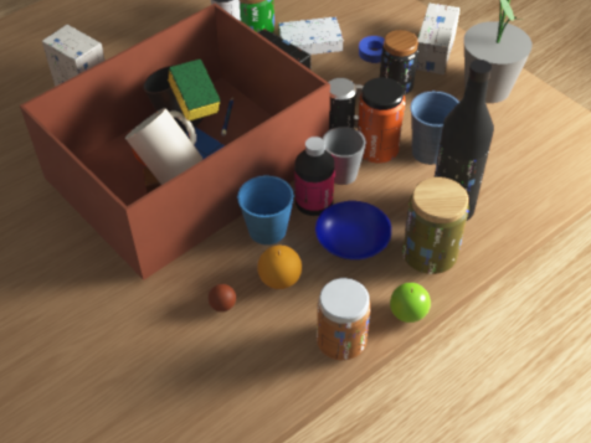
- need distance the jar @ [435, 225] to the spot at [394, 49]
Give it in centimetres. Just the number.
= 42
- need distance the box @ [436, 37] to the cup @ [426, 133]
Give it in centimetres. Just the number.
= 28
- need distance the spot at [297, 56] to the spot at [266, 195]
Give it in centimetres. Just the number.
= 33
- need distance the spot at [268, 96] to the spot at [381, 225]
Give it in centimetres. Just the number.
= 34
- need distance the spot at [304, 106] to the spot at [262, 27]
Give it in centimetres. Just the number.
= 40
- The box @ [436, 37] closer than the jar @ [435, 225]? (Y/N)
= N
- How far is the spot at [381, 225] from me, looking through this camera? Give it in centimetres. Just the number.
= 137
